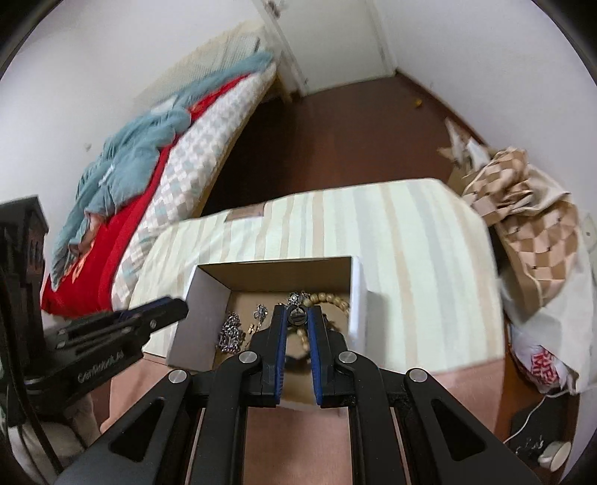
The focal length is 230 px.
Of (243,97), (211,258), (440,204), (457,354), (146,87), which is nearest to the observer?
(457,354)

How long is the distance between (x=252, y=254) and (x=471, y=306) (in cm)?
27.8

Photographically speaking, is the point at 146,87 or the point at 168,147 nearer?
the point at 168,147

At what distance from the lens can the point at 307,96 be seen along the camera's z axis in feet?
5.788

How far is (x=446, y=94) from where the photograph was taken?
872 mm

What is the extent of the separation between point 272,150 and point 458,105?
1163 millimetres

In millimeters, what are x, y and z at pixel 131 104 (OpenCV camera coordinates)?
(-1820, -1633, 1626)

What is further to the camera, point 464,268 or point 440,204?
point 440,204

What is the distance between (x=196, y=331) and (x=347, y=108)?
1678 millimetres

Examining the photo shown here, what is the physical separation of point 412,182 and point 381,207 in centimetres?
6.5

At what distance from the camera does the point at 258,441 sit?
17.8cm

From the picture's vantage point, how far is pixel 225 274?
250mm

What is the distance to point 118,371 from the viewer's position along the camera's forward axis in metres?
0.076

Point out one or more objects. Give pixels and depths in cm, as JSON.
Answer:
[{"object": "box", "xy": [197, 299], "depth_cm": 23.7}, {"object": "striped mattress", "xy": [410, 243], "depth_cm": 23.6}]

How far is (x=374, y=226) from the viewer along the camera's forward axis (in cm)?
26.6

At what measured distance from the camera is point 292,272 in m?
0.217

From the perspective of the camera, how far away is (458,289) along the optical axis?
18.8cm

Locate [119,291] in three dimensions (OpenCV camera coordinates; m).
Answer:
(-0.379, 0.081, 0.379)
